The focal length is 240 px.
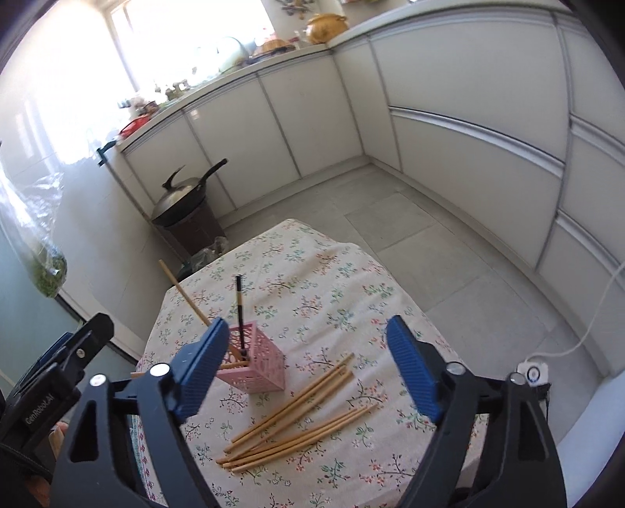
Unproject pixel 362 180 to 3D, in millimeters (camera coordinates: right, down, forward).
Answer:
(294, -430, 1253)

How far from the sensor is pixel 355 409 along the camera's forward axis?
27.4 cm

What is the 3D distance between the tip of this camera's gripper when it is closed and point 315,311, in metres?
0.30

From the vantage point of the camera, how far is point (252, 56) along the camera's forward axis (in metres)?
1.00

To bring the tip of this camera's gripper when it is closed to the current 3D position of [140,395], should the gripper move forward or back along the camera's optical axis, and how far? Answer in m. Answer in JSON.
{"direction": "back", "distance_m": 0.074}

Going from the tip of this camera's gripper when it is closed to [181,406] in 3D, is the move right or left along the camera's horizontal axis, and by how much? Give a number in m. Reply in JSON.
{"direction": "left", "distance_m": 0.042}

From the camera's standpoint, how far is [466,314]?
1.803 feet

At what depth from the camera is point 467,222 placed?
2.442 ft

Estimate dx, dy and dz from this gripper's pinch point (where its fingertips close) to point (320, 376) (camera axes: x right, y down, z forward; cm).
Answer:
(1.6, 13.6, 19.5)

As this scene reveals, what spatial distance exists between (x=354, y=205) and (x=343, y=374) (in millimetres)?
903

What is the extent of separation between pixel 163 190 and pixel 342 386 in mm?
1273

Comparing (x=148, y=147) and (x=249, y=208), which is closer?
(x=148, y=147)

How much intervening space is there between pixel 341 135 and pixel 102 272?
4.280 feet

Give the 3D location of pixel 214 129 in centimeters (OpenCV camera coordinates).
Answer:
(-46.7, -64.0, 100.6)

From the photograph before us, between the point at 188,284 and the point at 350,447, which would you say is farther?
the point at 188,284

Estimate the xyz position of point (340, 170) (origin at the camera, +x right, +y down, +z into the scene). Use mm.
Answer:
(187, -518, 1345)

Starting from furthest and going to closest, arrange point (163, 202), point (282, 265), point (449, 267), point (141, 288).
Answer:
point (163, 202) → point (141, 288) → point (449, 267) → point (282, 265)

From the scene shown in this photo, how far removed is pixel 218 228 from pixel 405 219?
86.3 centimetres

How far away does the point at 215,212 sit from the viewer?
1.28 meters

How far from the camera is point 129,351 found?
48.0 centimetres

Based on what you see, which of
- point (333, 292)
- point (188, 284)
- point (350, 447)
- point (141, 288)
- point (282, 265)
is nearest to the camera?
point (350, 447)

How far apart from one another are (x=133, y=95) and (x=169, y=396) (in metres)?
1.97

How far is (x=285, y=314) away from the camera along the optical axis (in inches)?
17.25

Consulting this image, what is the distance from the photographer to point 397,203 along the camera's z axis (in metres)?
1.00

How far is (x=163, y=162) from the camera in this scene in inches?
39.74

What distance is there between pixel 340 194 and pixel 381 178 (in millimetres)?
247

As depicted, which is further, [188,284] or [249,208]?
[249,208]
